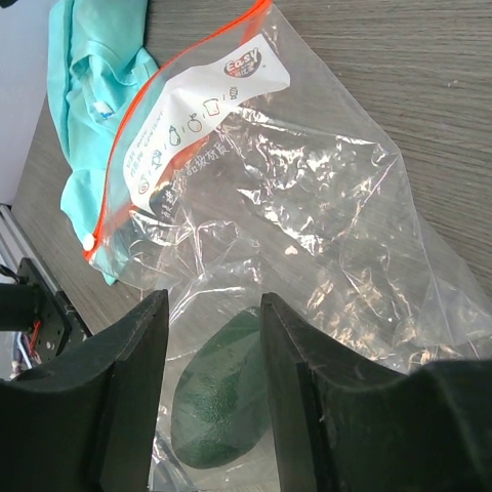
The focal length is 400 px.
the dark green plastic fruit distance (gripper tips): 10 centimeters
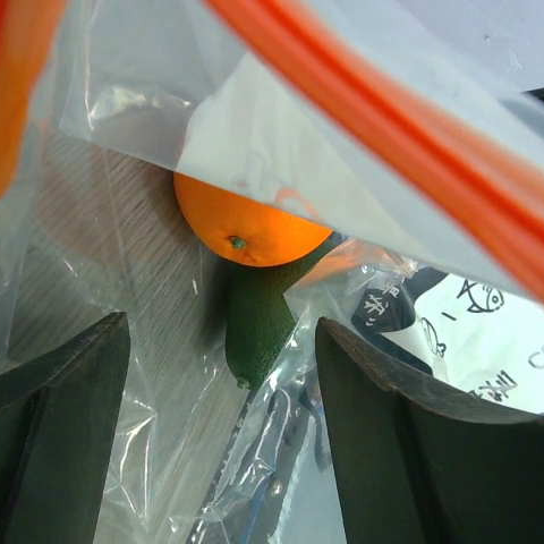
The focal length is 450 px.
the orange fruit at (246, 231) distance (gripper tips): 5 centimeters
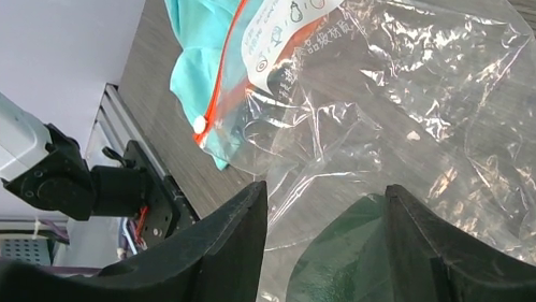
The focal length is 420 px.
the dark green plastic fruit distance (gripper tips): 9 centimeters
